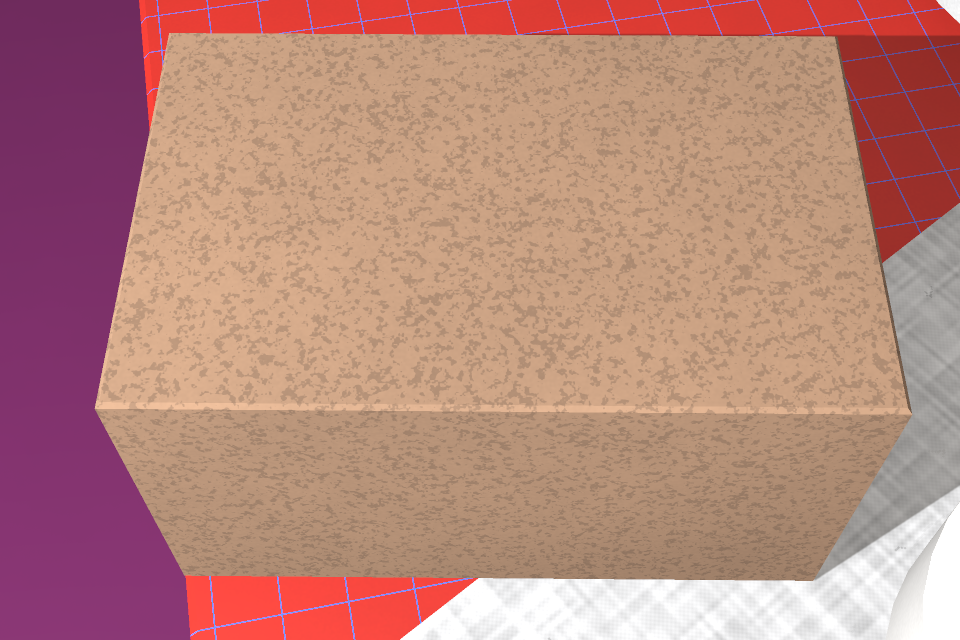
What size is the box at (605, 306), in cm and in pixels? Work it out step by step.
Physical span ≈ 13.2 cm
Opposite edges: (115, 304), (890, 308)
Span in the image = √((890 − 115)² + (308 − 304)²) = 775 px
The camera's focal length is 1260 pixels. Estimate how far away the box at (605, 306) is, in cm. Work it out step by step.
Distance from the camera = focal length × physical span ÷ span in the image = 1260 × 13.2 ÷ 775 = 21.5 cm
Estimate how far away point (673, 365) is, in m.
0.210
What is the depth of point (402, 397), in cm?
20.7
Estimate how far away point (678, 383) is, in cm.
20.8
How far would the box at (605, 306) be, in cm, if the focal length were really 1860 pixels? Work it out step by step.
Distance from the camera = focal length × physical span ÷ span in the image = 1860 × 13.2 ÷ 775 = 31.7 cm
